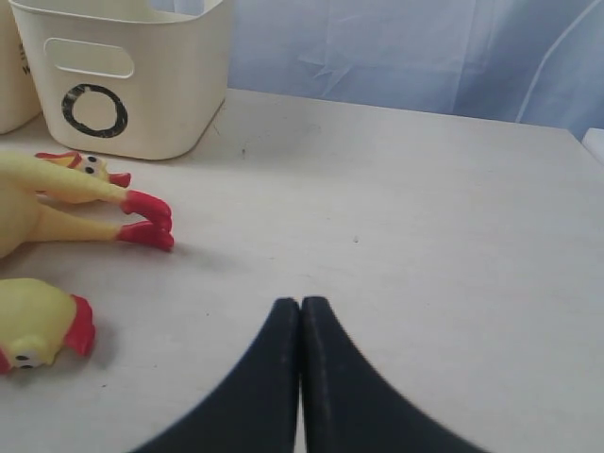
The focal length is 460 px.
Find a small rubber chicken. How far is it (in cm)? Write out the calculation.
Location: (42, 318)
Opposite edges: (47, 284), (47, 364)
Apparent span = 364 − 284 = 80 px
True span ≈ 4.9 cm
Depth = focal length × true span / apparent span = 460 × 4.9 / 80 = 28.2 cm
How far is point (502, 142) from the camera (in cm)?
61.6
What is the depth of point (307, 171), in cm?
50.9
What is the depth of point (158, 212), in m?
0.366
